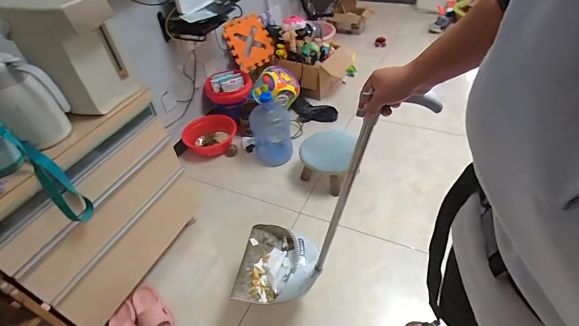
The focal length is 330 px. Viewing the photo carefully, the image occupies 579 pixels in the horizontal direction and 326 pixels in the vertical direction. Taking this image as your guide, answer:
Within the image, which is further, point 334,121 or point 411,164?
point 334,121

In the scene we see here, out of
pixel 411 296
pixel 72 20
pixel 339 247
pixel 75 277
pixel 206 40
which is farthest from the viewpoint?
pixel 206 40

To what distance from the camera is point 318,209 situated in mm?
1547

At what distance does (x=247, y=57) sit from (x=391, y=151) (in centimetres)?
115.8

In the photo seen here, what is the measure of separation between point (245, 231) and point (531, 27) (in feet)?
4.947

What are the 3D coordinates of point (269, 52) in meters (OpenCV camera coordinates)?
(-0.141, -0.782, 2.362)

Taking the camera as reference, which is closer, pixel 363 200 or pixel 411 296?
pixel 411 296

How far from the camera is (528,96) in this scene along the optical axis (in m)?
0.177

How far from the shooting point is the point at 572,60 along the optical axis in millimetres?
161

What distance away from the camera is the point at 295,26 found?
2400 millimetres

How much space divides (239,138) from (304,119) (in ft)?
1.576

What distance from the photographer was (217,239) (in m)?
1.552

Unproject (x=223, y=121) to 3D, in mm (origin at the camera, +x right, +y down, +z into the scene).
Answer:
(-423, -267, 2138)

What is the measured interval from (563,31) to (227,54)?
2.189 metres

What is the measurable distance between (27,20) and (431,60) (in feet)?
3.079

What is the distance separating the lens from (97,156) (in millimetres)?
1051

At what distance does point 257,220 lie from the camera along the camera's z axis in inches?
64.19

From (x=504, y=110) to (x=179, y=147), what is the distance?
74.48 inches

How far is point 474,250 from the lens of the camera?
29.6cm

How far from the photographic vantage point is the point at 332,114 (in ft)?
7.533

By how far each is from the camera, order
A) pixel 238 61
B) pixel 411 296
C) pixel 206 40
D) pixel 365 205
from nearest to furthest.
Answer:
pixel 411 296 < pixel 365 205 < pixel 206 40 < pixel 238 61

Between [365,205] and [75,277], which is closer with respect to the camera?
[75,277]

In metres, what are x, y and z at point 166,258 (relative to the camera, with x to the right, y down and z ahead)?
(-0.533, 0.413, 1.449)
